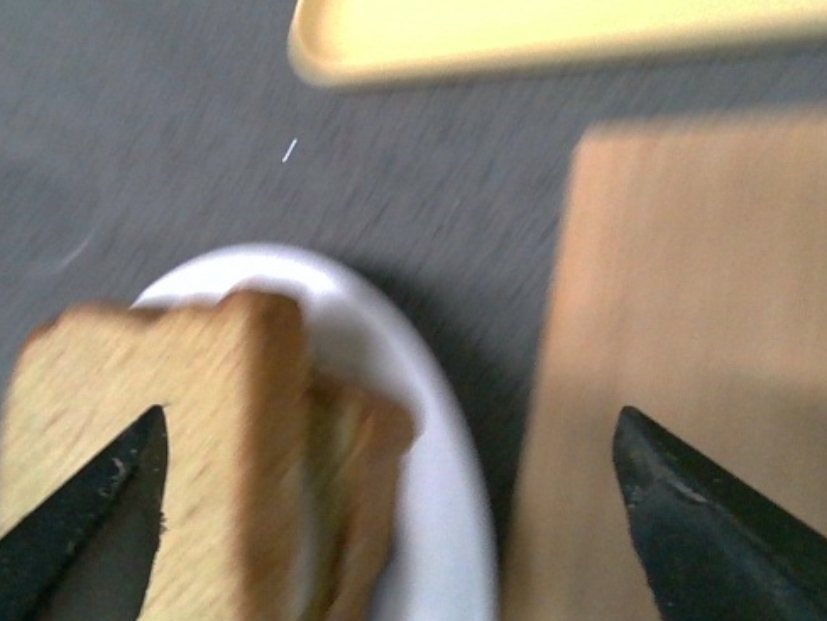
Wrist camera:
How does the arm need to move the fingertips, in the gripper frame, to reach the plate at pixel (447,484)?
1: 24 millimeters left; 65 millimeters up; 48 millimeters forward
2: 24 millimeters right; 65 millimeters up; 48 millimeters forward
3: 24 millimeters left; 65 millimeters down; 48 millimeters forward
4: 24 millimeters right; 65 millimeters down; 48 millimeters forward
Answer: 4
